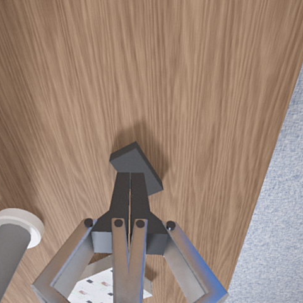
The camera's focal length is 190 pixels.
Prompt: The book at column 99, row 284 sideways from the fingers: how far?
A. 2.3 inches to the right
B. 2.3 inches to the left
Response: B

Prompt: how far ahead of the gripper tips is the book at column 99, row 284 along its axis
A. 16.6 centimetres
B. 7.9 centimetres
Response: B

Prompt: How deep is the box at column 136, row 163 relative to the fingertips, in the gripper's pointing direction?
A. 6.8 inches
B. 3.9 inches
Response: B

